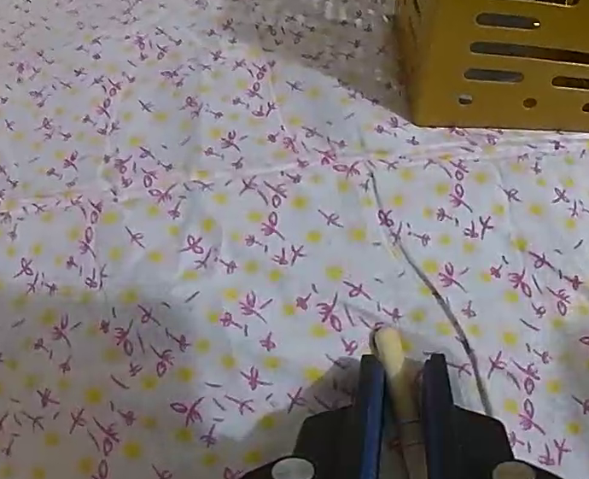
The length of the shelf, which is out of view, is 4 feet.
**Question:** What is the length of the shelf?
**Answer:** The shelf is 4 feet long.

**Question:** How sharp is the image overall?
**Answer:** Somewhat soft and grainy.

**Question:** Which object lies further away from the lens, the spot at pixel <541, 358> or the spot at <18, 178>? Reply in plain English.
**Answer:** The farther one is the spot at <18, 178>.

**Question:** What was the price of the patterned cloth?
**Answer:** The photo cannot tell.

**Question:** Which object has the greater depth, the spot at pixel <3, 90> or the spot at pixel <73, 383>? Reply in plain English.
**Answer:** It would be the spot at pixel <3, 90>.

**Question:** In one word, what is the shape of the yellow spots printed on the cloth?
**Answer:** Round

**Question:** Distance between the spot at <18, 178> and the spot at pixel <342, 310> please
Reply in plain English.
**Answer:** ~12.0 centimeters

